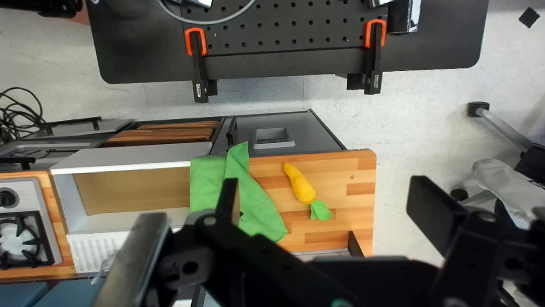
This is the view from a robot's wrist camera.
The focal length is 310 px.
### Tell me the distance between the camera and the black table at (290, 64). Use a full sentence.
The distance between the camera and the black table at (290, 64) comes out to 499 mm.

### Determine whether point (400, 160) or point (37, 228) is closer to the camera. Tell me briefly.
Depth-wise, of point (400, 160) and point (37, 228), the nearer is point (37, 228).

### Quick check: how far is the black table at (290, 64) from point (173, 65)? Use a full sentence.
A straight line from the black table at (290, 64) to point (173, 65) would be 192 mm long.

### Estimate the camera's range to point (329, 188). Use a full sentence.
Seen from the camera, point (329, 188) lies at a depth of 722 mm.

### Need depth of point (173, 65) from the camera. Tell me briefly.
The camera sees point (173, 65) at a depth of 514 mm.

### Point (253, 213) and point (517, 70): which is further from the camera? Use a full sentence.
Between point (517, 70) and point (253, 213), the one that lies farther from the camera is point (517, 70).

